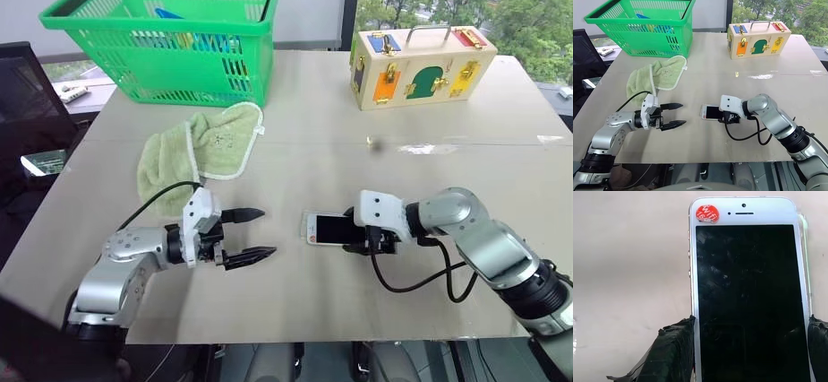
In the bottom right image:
**Question:** At what distance from the camera does the red round sticker at column 706, row 213 appear, in m? Roughly is fine. Leave out the unit.
**Answer:** 0.11

